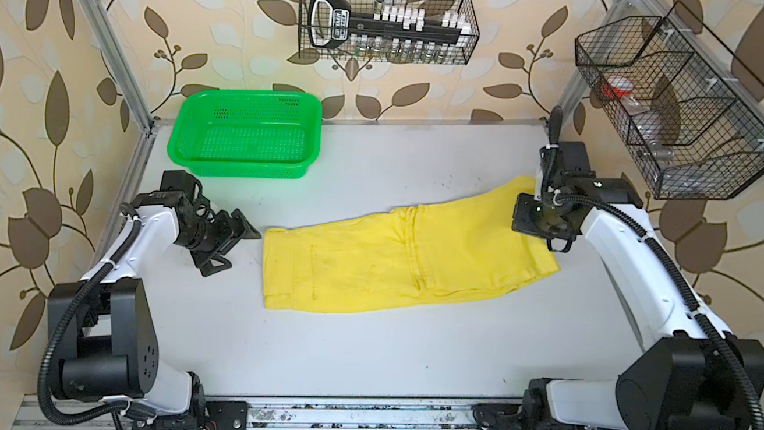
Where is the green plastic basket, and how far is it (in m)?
(218, 133), 1.205 m
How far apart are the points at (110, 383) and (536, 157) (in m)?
1.117
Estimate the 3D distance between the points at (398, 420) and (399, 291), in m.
0.237
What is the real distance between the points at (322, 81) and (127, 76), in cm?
51.4
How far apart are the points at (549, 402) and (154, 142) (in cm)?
107.4
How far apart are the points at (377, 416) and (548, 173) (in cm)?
51.7
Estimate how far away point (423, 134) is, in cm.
120.6
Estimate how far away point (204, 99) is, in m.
1.164
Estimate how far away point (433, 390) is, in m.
0.793
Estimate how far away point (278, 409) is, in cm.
77.9
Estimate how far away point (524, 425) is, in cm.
73.0
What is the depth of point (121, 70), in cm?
110.9
